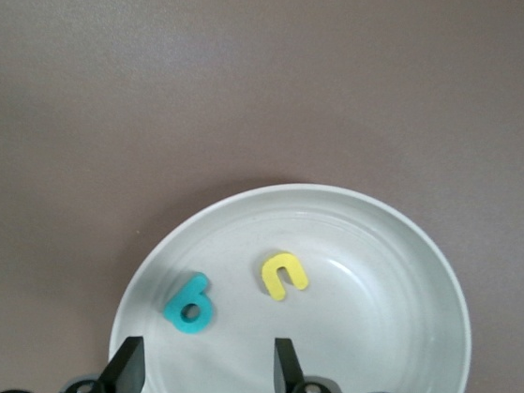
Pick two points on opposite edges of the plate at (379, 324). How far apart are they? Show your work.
Real size ≈ 19.0 cm
Edge pixels: (112, 327), (464, 301)
Size in pixels = sqrt((464 - 112)^2 + (327 - 301)^2) = 353 px
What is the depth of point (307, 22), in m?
0.20
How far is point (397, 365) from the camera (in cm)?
21.8
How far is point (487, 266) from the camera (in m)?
0.22
